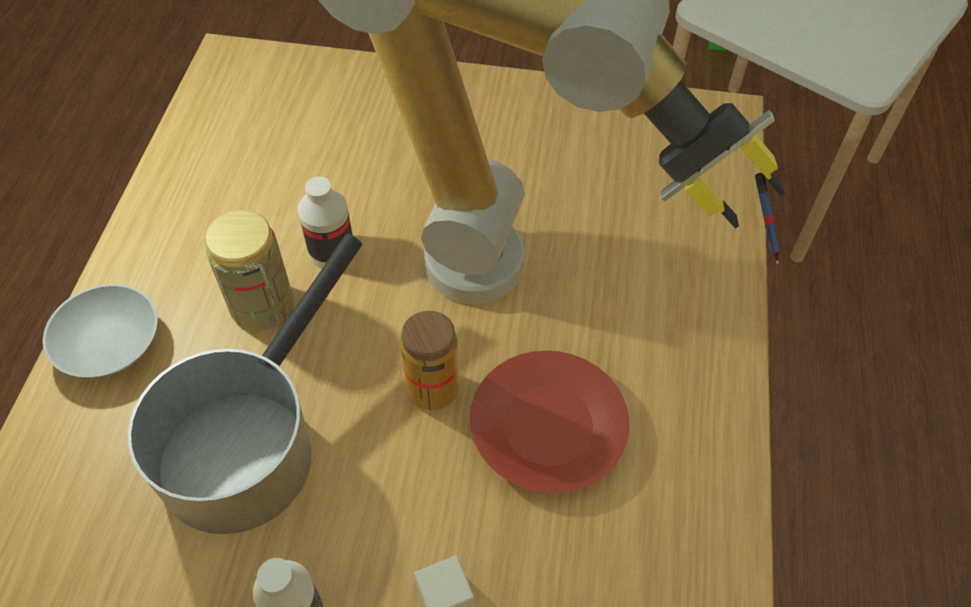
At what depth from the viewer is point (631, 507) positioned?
959 mm

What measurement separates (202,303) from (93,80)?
1.464 m

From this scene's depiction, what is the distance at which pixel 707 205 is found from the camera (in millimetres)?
895

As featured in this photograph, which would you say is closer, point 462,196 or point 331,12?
point 331,12

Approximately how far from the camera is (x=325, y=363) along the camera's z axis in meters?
1.059

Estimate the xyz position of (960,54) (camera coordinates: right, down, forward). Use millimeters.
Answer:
(1243, -652, 2367)

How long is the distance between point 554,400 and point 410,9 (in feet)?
1.505

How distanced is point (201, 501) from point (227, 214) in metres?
0.322

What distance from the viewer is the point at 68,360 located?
104.3 cm

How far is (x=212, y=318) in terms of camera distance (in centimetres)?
109.4

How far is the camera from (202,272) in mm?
1133

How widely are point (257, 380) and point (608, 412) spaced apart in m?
0.391

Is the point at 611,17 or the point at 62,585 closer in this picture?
the point at 611,17

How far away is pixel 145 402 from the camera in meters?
0.930

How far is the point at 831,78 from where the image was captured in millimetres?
1632

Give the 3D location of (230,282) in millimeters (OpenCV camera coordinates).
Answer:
(-282, -23, 1001)

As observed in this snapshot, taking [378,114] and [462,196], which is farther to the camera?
[378,114]
